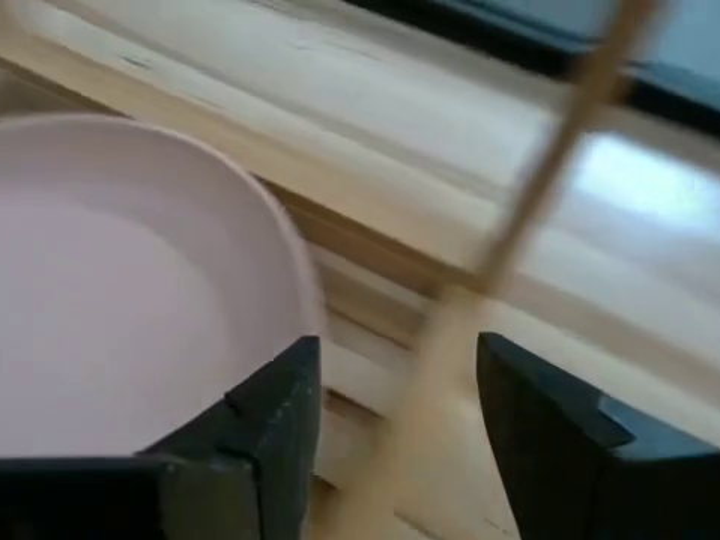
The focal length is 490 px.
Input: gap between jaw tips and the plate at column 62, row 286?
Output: 140 millimetres
